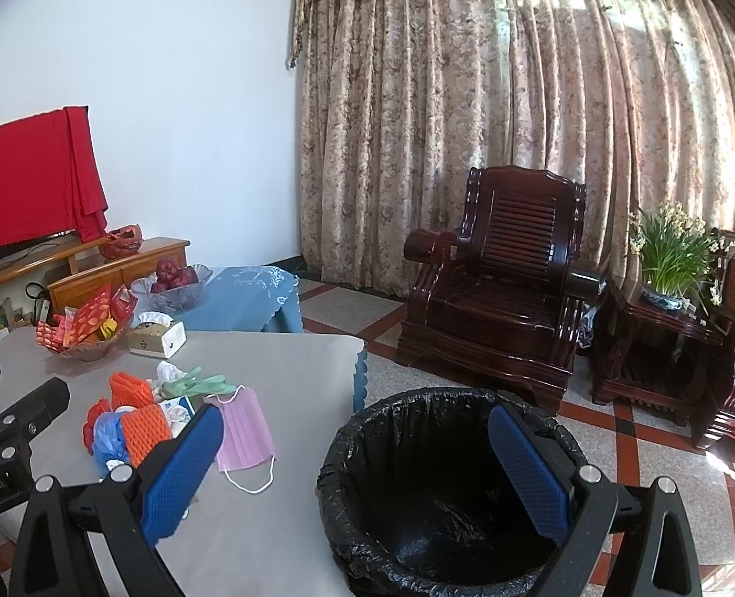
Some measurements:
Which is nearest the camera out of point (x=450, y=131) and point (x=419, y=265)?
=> point (x=450, y=131)
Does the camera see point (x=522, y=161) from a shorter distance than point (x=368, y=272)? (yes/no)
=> yes
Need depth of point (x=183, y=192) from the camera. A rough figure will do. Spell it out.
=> one hundred eighty-one centimetres
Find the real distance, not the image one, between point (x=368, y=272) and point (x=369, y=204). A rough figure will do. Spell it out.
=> fifty-two centimetres
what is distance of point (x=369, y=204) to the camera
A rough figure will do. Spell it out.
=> two hundred twenty-nine centimetres
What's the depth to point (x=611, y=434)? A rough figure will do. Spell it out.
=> ninety-four centimetres
